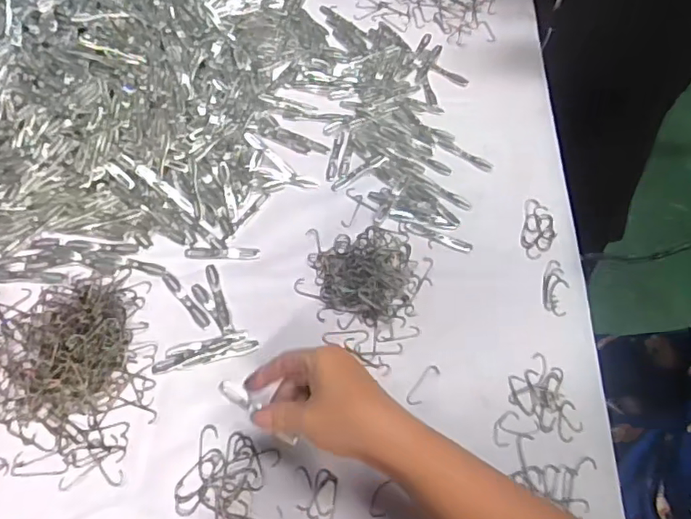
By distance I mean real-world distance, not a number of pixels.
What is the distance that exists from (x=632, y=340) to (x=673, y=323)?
32.00 inches

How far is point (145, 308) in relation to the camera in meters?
0.525

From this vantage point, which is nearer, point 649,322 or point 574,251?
point 574,251

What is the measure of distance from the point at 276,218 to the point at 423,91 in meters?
0.243

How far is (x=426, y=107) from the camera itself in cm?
64.2

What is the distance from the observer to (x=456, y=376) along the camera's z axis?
488 mm

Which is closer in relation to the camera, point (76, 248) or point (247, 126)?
point (76, 248)

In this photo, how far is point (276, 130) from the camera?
2.052 feet

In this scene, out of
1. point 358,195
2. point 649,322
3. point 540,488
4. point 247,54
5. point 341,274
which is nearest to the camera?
point 540,488

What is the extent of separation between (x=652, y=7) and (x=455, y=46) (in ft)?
1.809

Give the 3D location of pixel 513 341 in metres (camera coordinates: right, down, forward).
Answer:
(0.154, 0.074, 0.499)

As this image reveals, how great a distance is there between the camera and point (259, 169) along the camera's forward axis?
594 millimetres

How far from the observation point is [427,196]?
57.6 cm

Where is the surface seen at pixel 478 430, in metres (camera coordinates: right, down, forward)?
(0.112, 0.143, 0.463)

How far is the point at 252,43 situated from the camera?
678mm

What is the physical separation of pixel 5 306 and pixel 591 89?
1130mm

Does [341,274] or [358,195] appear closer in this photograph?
[341,274]

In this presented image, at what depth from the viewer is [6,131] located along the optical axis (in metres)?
0.579

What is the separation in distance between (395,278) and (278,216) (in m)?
0.137

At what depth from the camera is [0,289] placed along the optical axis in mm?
533

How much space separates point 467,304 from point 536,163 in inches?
7.83

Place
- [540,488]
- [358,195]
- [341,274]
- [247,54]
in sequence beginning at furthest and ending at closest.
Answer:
[247,54] > [358,195] > [341,274] > [540,488]

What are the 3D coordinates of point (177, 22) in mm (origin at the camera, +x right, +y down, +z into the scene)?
(-189, -269, 641)
